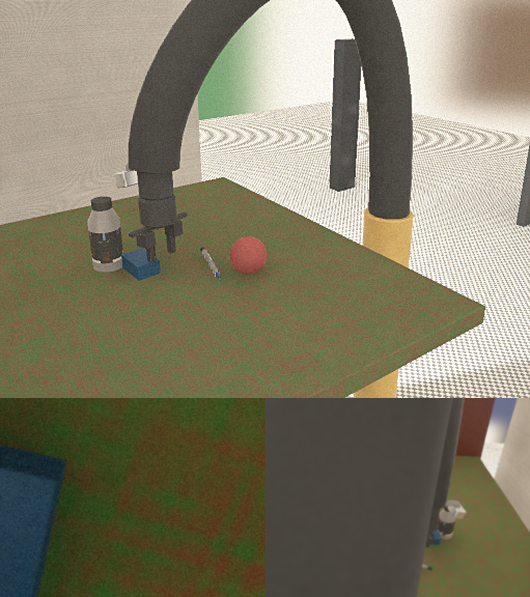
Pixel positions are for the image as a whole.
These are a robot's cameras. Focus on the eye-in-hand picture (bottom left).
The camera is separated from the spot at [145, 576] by 129 mm.
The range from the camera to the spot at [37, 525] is 101 mm.
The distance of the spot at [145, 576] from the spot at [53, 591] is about 24 mm.
